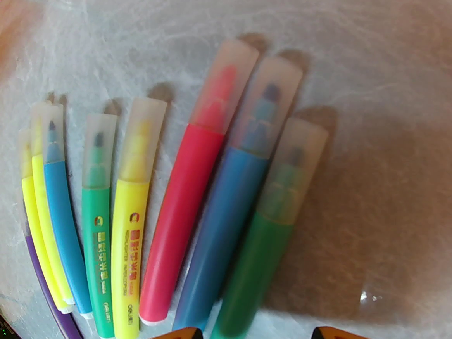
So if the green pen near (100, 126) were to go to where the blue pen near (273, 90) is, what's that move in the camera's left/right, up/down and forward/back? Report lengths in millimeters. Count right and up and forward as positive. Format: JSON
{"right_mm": 80, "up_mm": 6, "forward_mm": -12}
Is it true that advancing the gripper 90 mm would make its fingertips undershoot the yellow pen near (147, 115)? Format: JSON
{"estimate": false}
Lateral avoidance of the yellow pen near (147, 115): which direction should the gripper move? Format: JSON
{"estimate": "right"}
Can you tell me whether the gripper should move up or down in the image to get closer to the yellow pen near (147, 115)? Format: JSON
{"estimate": "up"}
